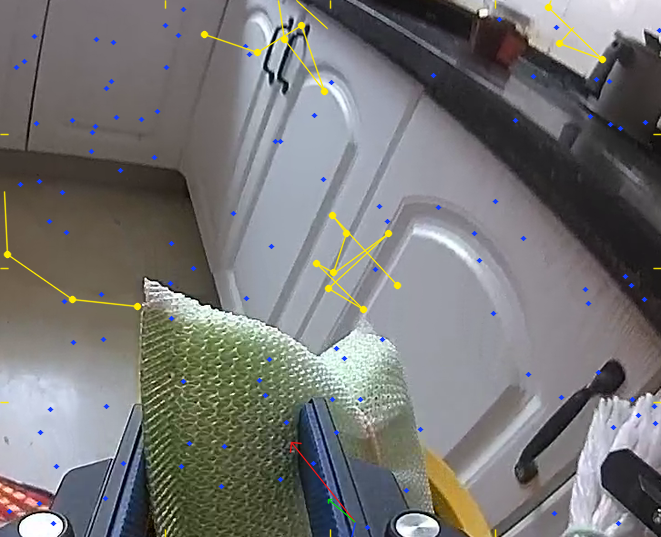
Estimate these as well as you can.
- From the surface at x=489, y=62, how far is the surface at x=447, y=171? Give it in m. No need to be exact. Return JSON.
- {"value_m": 0.25}
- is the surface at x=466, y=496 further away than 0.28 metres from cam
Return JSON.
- {"value": true}
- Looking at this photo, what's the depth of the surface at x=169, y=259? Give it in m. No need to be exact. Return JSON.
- {"value_m": 1.31}
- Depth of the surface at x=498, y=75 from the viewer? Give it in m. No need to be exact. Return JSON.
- {"value_m": 0.58}
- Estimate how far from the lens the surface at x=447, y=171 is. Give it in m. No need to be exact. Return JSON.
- {"value_m": 0.54}
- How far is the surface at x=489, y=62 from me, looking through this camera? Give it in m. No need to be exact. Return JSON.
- {"value_m": 0.69}
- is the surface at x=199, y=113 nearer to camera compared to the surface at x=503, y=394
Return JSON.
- {"value": false}
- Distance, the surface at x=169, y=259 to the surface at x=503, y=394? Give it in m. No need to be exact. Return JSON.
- {"value_m": 1.02}
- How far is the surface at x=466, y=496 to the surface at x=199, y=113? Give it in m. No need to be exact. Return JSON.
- {"value_m": 1.18}
